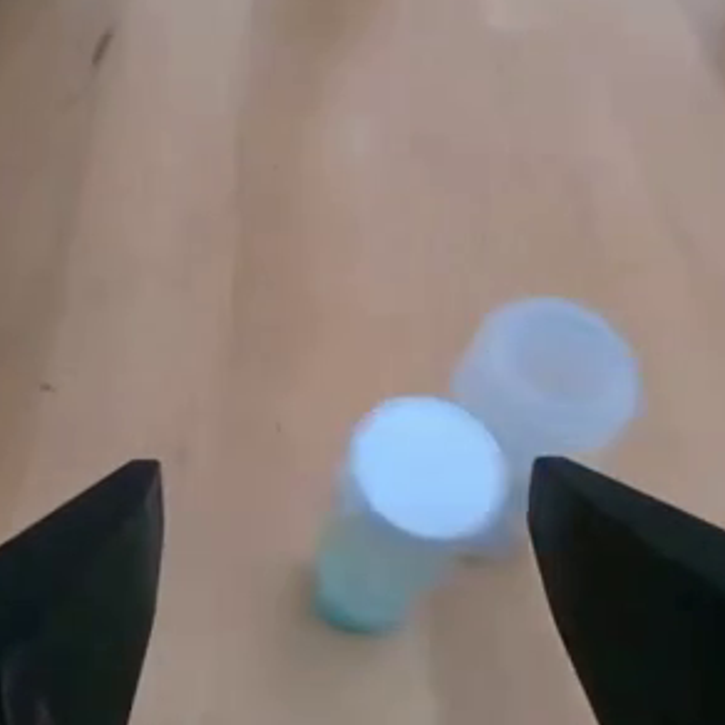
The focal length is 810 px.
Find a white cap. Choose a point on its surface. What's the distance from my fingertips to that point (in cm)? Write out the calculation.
Where the fingertips would meet: pixel (370, 497), depth ~ 10.9 cm
White cap: pixel (425, 463), depth ~ 13.2 cm
Ahead = object depth - fingertip depth = 13.2 - 10.9 = 2.3 cm
Right of the fingertips ~ 1.1 cm
Down from the fingertips ~ -0.2 cm
Total distance = sqrt(ahead**2 + right**2 + down**2) = sqrt(2.3**2 + 1.1**2 + (-0.2)**2) = 2.6 cm
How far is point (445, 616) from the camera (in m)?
0.182
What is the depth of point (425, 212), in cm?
25.6
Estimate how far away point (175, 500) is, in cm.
19.0
